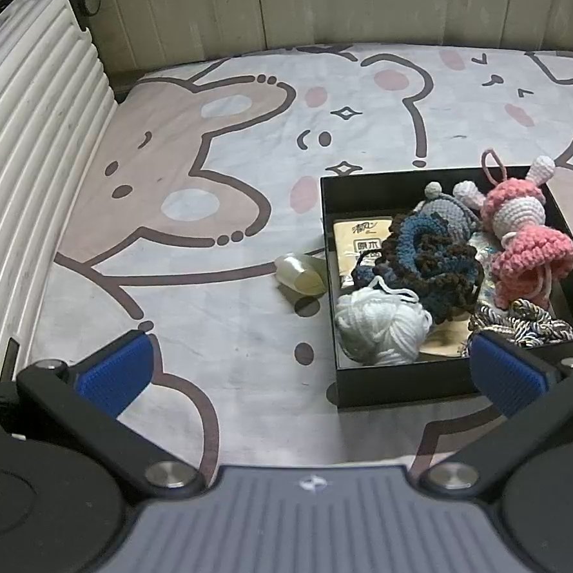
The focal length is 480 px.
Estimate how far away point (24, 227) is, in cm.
41.8
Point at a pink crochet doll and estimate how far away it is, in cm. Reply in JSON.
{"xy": [536, 254], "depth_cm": 31.3}
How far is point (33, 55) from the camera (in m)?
0.42
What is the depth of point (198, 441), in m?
0.32
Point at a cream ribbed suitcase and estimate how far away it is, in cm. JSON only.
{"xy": [9, 120], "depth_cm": 39.2}
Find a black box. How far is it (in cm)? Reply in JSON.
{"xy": [357, 196], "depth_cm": 41.3}
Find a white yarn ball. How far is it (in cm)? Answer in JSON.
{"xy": [382, 327], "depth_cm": 28.8}
